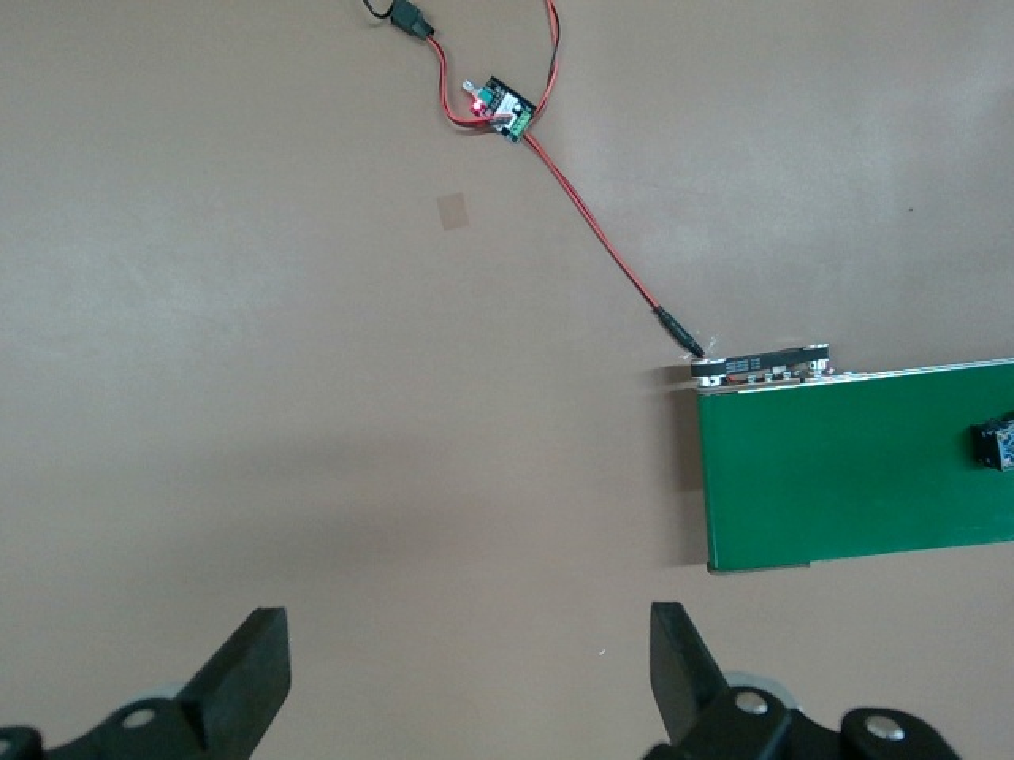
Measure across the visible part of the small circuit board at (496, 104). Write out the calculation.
Real span ≈ 6.6 cm
Endpoints: (465, 82), (527, 127)
Span in pixels = √((527 − 465)² + (127 − 82)²) = 77 px
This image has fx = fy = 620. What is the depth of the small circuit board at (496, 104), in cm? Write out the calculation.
Depth = focal length × real span ÷ span in pixels = 620 × 6.6 ÷ 77 = 53.1 cm
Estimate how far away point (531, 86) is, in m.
0.530
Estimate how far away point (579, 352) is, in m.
0.557
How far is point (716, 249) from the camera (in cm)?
54.3
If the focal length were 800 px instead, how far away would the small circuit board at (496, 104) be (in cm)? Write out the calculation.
Depth = focal length × real span ÷ span in pixels = 800 × 6.6 ÷ 77 = 68.6 cm
